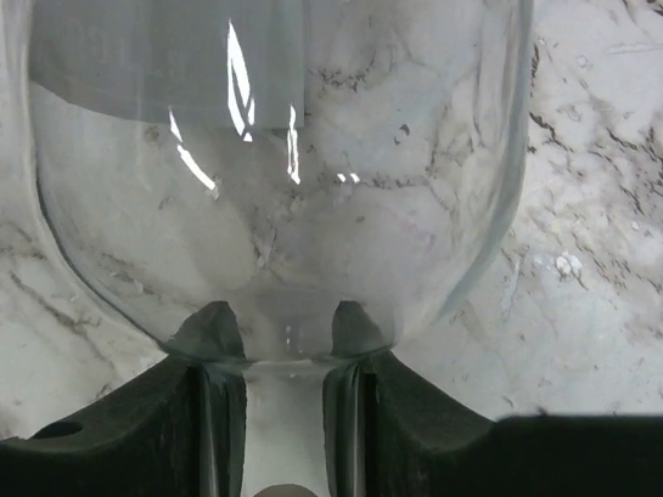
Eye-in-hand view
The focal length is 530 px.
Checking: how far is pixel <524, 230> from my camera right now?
About 16 cm.

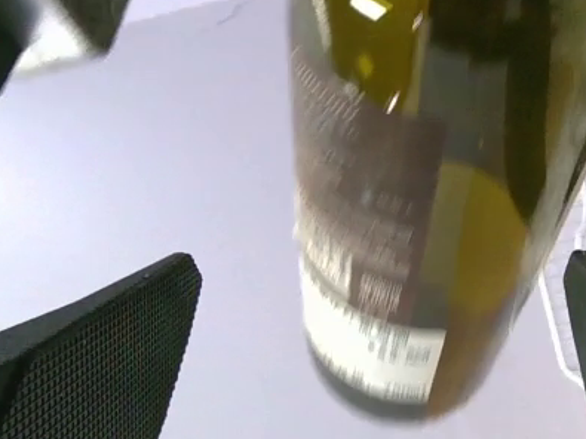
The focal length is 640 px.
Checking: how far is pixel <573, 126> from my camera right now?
About 12 cm.

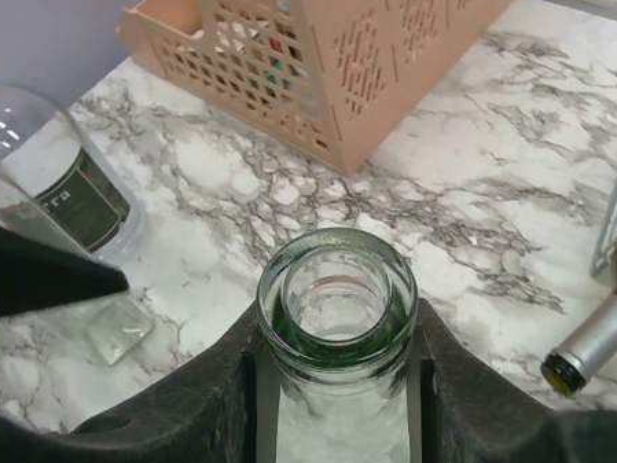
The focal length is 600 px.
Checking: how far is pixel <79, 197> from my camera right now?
About 46 cm.

